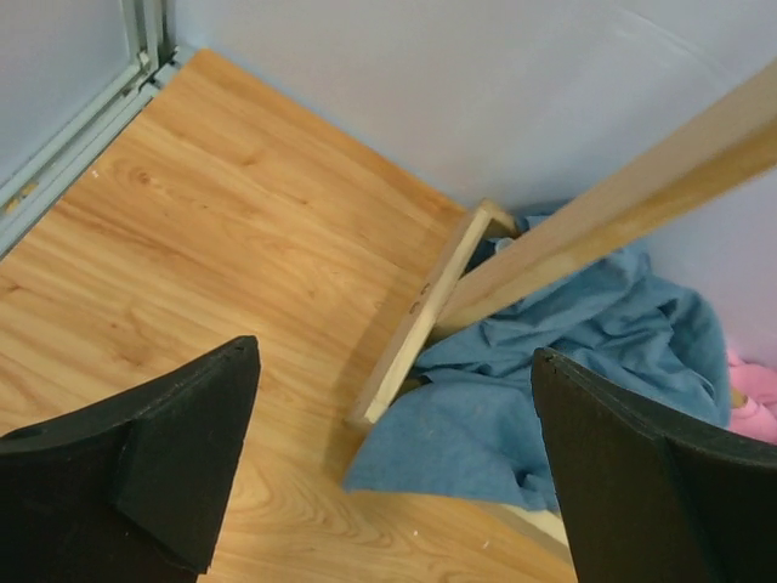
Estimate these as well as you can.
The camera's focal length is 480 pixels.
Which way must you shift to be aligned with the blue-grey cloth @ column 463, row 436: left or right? Right, that's it.
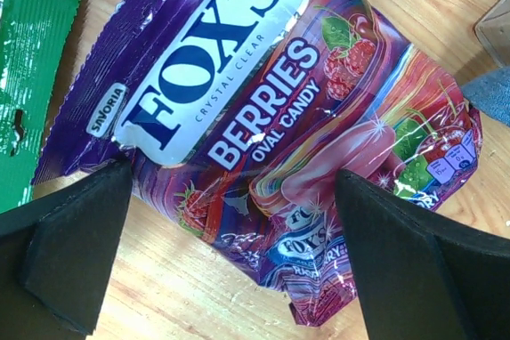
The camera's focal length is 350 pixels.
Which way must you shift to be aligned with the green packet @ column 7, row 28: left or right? Left, that's it.
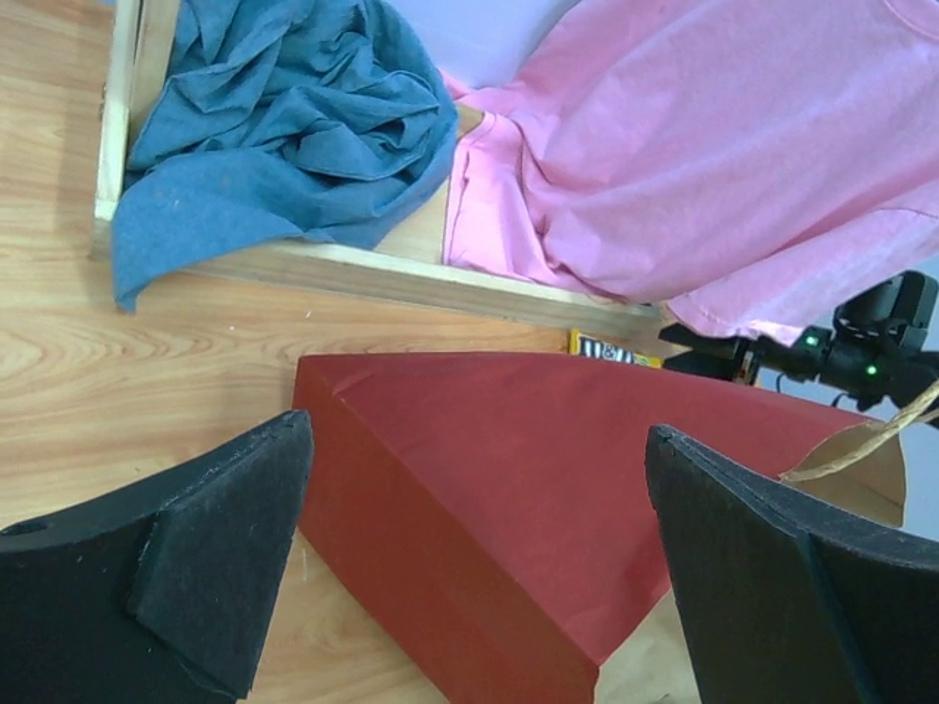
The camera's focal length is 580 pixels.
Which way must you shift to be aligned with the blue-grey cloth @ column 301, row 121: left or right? Left, that's it.
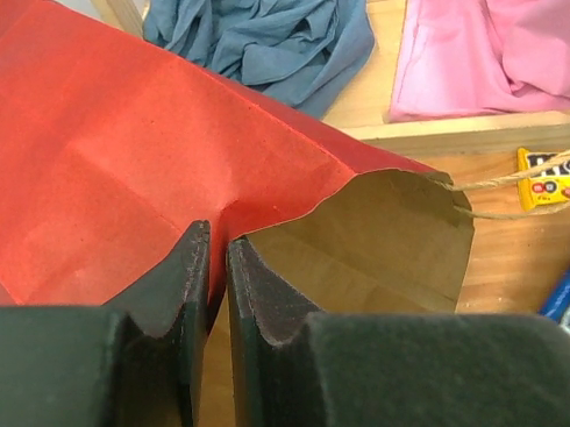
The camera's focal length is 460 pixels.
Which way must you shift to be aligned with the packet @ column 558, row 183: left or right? Right, that's it.
